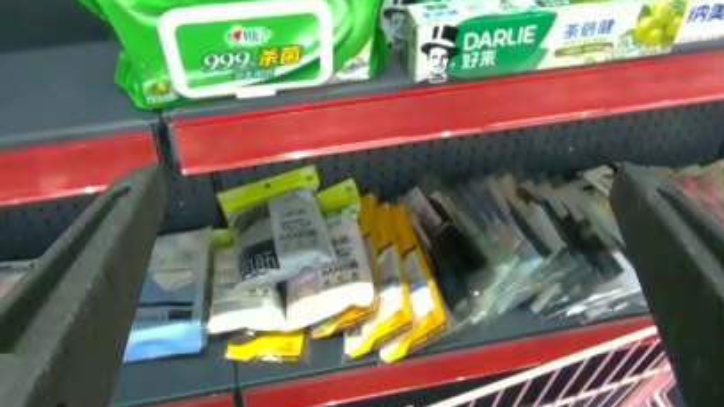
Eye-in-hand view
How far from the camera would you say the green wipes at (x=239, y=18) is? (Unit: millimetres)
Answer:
372 millimetres
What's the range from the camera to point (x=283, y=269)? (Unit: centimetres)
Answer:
72.1 centimetres
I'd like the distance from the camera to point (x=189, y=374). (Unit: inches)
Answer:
27.9 inches
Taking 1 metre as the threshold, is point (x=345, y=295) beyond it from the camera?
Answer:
no
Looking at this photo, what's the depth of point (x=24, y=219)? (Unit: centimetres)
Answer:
80.7 centimetres
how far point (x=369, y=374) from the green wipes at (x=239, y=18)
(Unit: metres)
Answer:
0.480 metres
